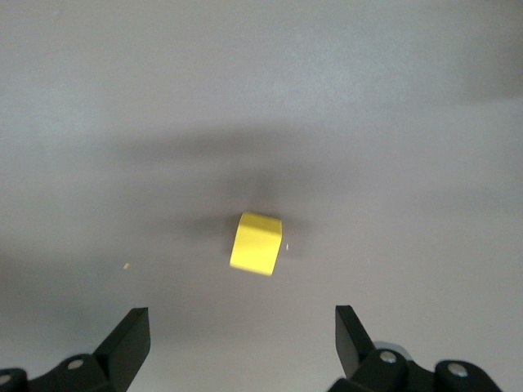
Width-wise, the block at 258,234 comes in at 4.8 cm.
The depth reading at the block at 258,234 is 34.5 cm.
